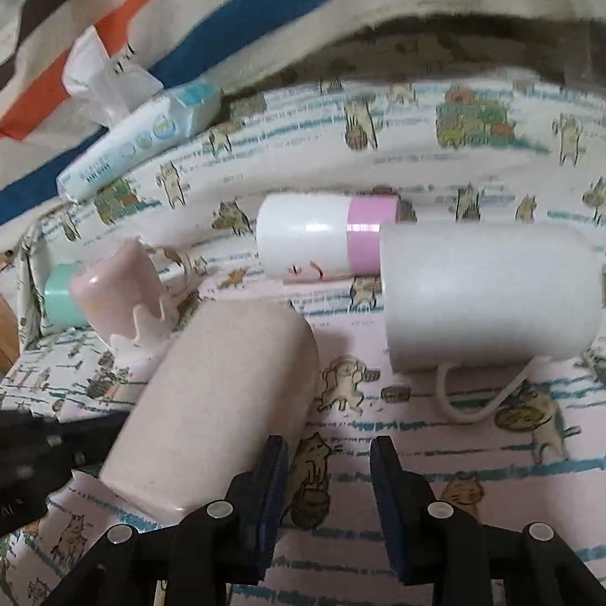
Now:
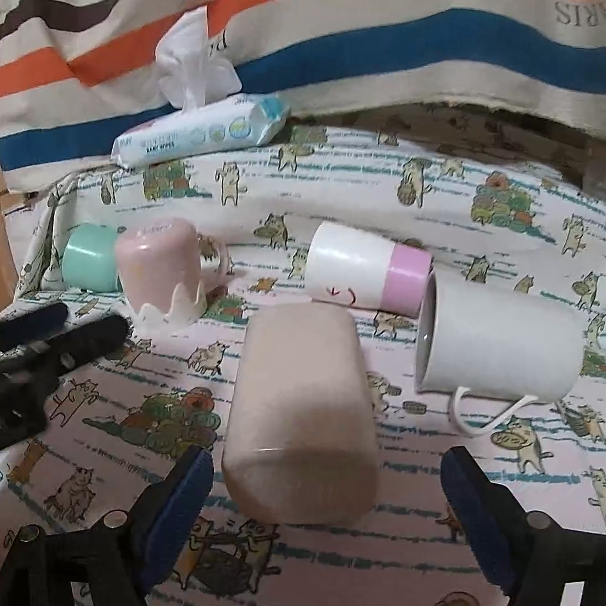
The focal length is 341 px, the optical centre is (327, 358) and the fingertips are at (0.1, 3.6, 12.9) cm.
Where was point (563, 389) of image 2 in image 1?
[580, 337]
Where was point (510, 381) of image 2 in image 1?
[504, 342]
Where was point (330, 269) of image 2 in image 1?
[283, 247]
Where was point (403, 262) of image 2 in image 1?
[364, 218]
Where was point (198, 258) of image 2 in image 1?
[154, 273]
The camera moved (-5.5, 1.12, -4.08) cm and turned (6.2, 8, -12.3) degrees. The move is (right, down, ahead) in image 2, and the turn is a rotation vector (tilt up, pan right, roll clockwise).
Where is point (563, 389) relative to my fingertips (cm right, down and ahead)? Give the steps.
Same point in image 1: (580, 337)
Lens distortion: too large to triangulate
Depth ≈ 19.2 cm
Right of the camera ≈ 16.2 cm
Down from the camera ≈ 2.1 cm
Offset = (right, down, depth) - fingertips = (16.2, 2.1, 19.2) - (0.1, 3.6, 12.9) = (16.1, -1.5, 6.3) cm
Is that point where the fingertips would close? no
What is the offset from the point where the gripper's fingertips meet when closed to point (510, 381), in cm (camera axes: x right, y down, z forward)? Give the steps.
Same point in image 1: (504, 342)
Lens distortion: too large to triangulate
Depth ≈ 19.7 cm
Right of the camera ≈ 11.8 cm
Down from the camera ≈ 1.5 cm
Offset = (right, down, depth) - fingertips = (11.8, 1.5, 19.7) - (0.1, 3.6, 12.9) = (11.7, -2.1, 6.8) cm
Is that point where the fingertips would close? no
